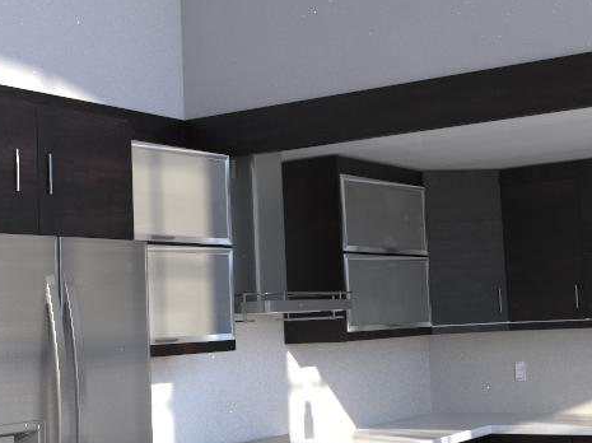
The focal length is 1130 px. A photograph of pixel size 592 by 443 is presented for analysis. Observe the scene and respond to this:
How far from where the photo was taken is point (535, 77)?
13.6 ft

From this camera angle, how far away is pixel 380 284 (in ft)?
18.9

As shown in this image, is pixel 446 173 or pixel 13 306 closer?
pixel 13 306

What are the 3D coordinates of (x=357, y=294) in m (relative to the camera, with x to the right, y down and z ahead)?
(0.30, 0.36, 5.55)

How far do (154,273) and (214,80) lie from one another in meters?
1.09

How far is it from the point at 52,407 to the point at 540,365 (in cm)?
385

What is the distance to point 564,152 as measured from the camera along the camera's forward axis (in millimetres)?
5825

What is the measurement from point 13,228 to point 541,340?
3.95m

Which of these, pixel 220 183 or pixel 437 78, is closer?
pixel 437 78

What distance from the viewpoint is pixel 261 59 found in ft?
15.9

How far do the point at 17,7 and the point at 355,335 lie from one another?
2286mm

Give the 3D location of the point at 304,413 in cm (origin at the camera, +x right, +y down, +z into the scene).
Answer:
(5, 97, 572)

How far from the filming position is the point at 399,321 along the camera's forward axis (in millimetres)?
5891

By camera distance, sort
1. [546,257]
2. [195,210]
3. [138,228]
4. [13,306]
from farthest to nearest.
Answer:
[546,257]
[195,210]
[138,228]
[13,306]

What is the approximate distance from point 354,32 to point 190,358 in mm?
1596

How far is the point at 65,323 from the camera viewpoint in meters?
3.41

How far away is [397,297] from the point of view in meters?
5.90

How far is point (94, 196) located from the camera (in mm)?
3665

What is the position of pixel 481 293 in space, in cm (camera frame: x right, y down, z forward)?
(103, 40, 628)

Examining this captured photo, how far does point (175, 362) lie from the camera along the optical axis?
4908mm

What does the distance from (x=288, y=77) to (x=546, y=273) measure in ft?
7.17

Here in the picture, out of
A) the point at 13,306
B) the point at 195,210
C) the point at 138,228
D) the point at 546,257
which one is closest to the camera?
the point at 13,306

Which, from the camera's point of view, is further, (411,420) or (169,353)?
(411,420)
